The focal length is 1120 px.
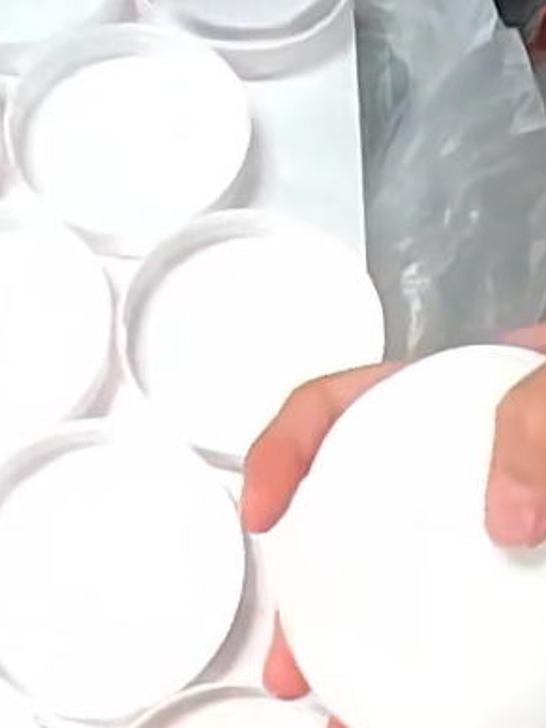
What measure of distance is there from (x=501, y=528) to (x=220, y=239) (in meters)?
0.149

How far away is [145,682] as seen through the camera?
305mm

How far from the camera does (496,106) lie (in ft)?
1.320

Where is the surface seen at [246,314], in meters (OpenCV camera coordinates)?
(-0.008, -0.015, 0.343)

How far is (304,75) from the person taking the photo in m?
0.381

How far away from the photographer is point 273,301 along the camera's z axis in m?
0.344

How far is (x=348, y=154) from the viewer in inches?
14.66

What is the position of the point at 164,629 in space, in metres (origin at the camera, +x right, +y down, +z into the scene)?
(-0.030, 0.072, 0.311)

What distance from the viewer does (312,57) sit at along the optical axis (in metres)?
0.379

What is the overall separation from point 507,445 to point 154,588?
0.126 metres

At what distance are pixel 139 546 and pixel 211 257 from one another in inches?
3.57

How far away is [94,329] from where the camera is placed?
1.103 ft

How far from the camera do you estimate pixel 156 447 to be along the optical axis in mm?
330

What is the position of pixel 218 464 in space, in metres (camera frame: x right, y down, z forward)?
(-0.016, 0.029, 0.328)

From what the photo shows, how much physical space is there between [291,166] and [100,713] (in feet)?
0.584

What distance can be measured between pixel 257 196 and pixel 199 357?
60 mm

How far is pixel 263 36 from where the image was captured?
0.381 metres
